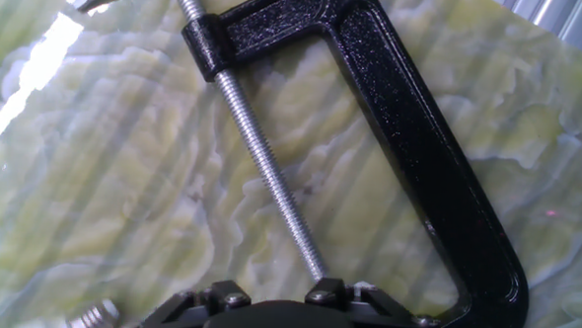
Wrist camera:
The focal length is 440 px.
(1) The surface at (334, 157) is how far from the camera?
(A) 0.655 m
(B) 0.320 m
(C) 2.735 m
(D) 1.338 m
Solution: (B)
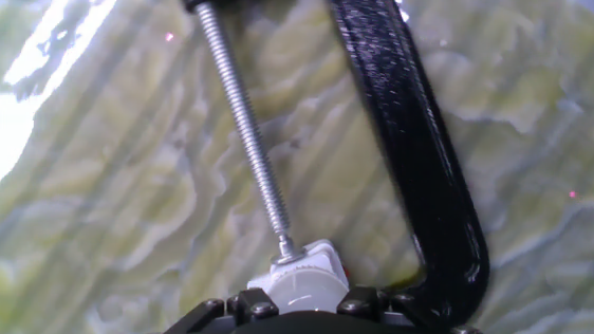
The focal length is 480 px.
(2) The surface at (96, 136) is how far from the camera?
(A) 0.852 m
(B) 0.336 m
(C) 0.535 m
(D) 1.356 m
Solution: (B)
